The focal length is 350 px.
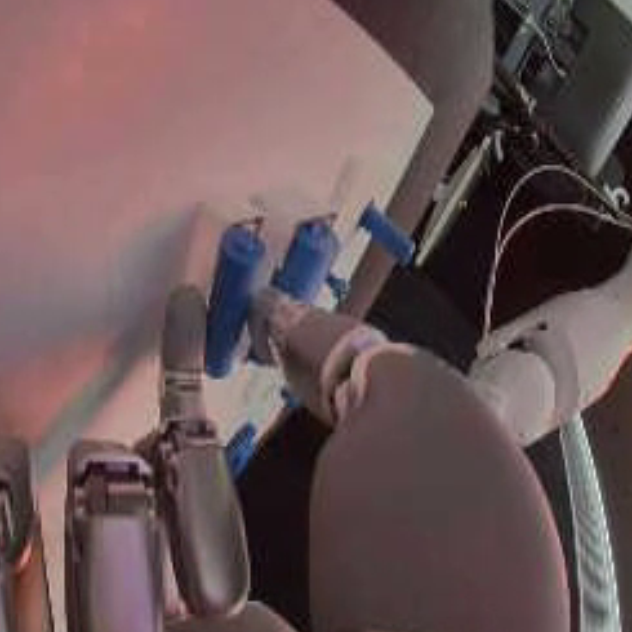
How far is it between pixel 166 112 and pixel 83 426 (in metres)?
0.091

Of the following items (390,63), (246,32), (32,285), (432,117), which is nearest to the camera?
(32,285)

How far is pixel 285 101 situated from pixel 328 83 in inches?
1.15

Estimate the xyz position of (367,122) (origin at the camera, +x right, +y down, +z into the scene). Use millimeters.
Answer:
(32, -88, 193)

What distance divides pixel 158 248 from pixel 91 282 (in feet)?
0.079

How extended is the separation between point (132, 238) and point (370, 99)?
0.469 feet

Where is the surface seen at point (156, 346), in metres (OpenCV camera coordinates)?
(-0.062, 0.008, 0.125)

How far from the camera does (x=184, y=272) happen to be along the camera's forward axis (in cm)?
11.9

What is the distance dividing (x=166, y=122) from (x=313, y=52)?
65 mm

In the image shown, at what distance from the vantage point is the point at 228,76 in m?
0.090

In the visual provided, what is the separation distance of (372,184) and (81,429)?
23.0 cm

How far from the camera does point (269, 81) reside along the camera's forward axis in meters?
0.107

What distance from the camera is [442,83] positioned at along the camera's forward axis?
293mm

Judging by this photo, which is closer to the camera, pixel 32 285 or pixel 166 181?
pixel 32 285

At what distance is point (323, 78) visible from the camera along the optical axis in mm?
133

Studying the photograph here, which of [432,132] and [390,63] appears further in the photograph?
[432,132]

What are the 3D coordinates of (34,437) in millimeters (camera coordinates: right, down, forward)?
(-88, 28, 82)

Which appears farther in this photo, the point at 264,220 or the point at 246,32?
the point at 264,220

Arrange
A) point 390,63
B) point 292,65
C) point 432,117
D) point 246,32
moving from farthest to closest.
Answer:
point 432,117 > point 390,63 > point 292,65 > point 246,32

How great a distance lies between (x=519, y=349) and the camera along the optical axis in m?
0.363

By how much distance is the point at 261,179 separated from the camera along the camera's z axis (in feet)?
0.435

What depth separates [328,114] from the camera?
5.99 inches

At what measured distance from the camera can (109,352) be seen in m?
0.101
